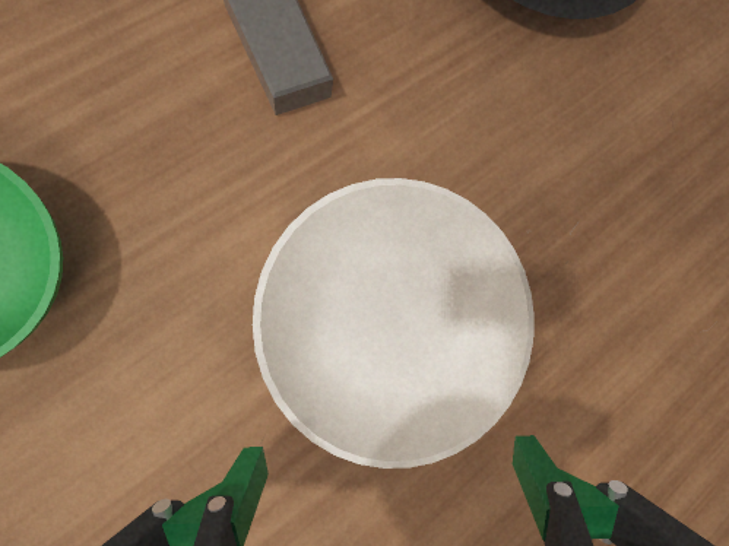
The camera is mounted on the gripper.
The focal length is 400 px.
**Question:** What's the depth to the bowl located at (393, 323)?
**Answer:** 8 inches

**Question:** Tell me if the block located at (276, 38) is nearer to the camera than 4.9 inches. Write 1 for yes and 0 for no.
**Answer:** 0

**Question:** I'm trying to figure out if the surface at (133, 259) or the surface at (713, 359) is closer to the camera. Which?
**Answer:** the surface at (133, 259)

